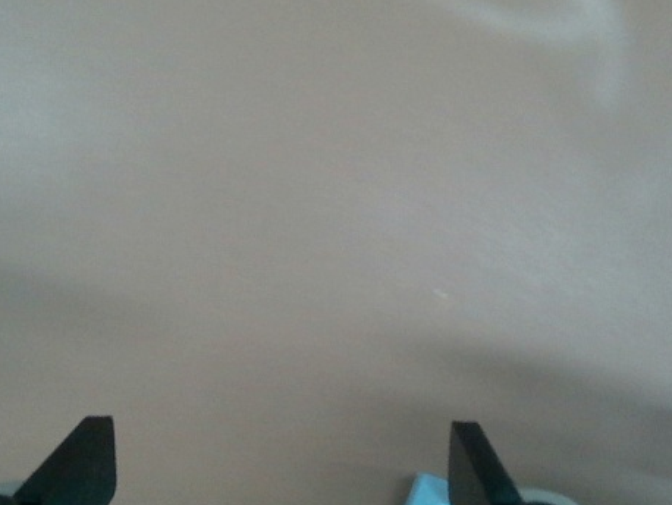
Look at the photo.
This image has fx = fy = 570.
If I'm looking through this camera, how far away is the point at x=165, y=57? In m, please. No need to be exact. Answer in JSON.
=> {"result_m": 0.47}
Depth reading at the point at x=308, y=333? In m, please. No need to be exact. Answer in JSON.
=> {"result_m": 0.49}
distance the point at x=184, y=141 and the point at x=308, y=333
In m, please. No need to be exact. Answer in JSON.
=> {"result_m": 0.20}
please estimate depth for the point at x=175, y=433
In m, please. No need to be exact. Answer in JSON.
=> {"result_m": 0.48}
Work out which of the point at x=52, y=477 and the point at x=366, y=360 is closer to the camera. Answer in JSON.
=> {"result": "point at x=52, y=477"}
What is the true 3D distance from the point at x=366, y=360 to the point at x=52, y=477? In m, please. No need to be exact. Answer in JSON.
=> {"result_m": 0.39}
